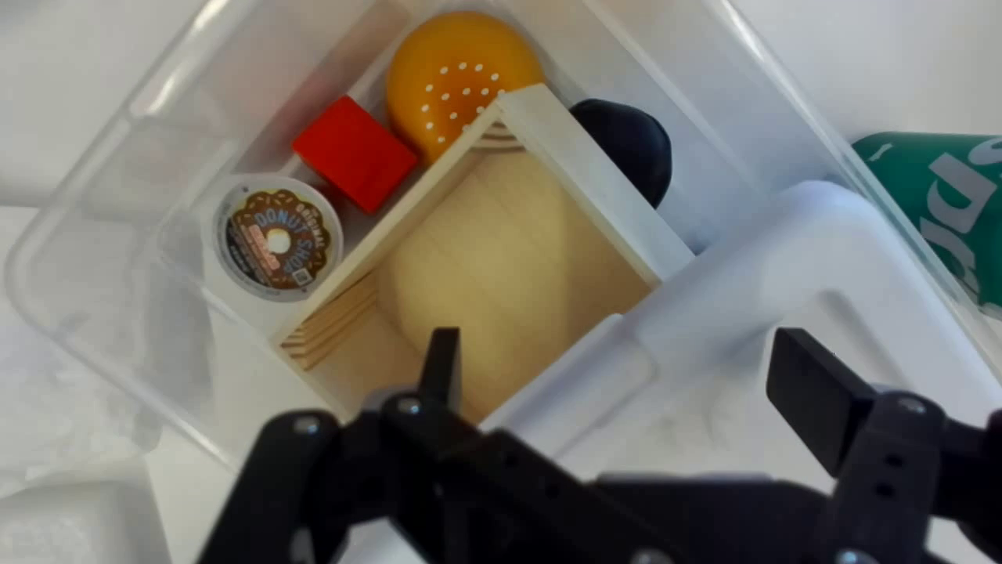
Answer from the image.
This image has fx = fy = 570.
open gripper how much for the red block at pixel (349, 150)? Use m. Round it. 0.04m.
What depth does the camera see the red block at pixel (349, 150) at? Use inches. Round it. 9in.
